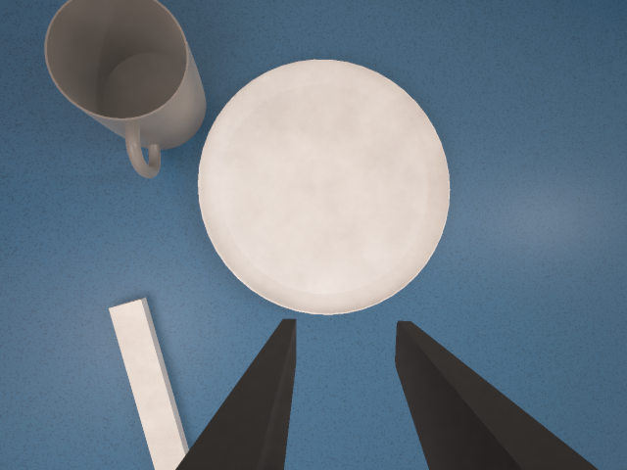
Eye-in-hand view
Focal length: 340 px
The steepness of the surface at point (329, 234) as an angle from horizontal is 0 degrees.
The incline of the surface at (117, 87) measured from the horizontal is 0 degrees.
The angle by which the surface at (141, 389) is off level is 0 degrees.
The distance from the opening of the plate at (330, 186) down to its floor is 1.5 cm.
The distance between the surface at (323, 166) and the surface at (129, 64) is 20.8 cm.
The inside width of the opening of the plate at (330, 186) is 25.0 cm.
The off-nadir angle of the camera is 8 degrees.
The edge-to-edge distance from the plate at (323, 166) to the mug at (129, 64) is 1.4 cm.
